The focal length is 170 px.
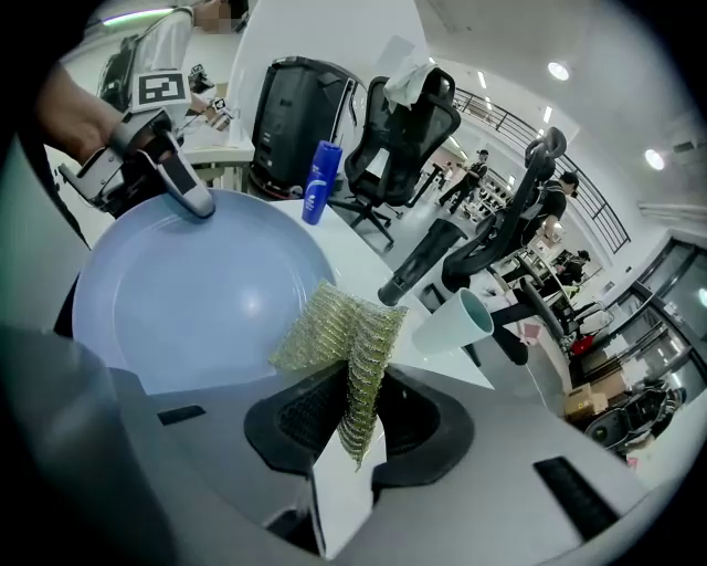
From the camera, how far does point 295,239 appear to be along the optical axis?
19.3cm

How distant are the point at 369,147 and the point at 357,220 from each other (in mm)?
509

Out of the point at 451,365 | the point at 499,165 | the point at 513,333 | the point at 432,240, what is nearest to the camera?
the point at 432,240

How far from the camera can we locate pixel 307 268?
19.7 centimetres

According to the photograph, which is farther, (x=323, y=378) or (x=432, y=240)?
(x=432, y=240)

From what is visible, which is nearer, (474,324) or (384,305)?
(474,324)

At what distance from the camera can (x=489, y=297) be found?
506 mm

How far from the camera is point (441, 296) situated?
108.4 centimetres

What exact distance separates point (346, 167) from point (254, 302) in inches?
43.29

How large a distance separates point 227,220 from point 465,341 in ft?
1.143

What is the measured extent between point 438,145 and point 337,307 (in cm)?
100.4

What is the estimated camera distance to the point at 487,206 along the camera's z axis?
3788 mm

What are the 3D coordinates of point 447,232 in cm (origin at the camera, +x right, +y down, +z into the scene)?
(11.6, -6.7, 20.7)

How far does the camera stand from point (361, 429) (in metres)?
0.087

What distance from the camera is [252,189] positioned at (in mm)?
1150

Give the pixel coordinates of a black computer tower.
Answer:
[297,112]

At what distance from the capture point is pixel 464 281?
60.8cm

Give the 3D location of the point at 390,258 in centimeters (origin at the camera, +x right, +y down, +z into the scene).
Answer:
(23.7, -19.9, 136.0)
